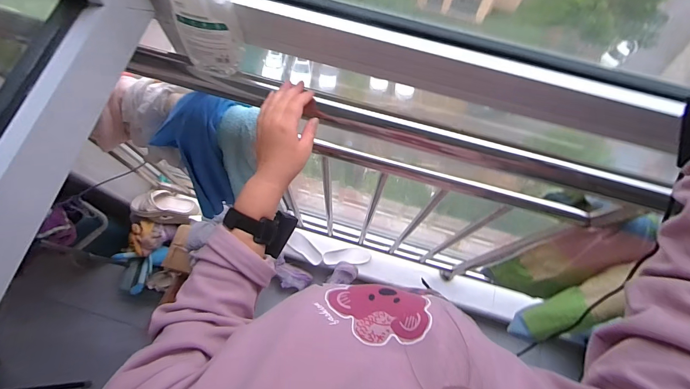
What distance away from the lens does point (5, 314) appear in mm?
1375

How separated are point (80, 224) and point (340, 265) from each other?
99.2 centimetres

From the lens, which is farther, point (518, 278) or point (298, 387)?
point (518, 278)

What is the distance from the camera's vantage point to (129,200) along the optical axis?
1.473 metres

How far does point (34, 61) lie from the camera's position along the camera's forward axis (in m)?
0.370

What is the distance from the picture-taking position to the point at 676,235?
0.312 meters

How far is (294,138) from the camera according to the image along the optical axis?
47.1 centimetres

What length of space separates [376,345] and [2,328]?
183.5 centimetres

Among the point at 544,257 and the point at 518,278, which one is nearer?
the point at 544,257

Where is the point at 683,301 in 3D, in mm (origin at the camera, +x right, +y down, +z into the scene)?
(288, 91, 288)

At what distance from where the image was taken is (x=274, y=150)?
464mm

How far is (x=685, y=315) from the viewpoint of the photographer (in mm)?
286

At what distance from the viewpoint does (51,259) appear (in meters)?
1.453

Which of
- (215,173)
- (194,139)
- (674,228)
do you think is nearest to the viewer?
(674,228)

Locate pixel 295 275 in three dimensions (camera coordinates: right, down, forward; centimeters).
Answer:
(-21.6, 35.4, 147.6)

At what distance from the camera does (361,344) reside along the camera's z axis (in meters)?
0.302

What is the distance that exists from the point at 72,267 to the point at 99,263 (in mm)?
118

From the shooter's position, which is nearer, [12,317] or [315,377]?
[315,377]

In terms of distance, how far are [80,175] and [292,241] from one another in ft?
2.738

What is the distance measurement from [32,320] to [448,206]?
1812 millimetres

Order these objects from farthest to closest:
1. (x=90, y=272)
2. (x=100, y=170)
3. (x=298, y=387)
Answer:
1. (x=90, y=272)
2. (x=100, y=170)
3. (x=298, y=387)

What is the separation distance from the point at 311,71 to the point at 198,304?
48.8 cm

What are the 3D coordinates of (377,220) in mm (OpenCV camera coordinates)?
(156, 123, 1605)
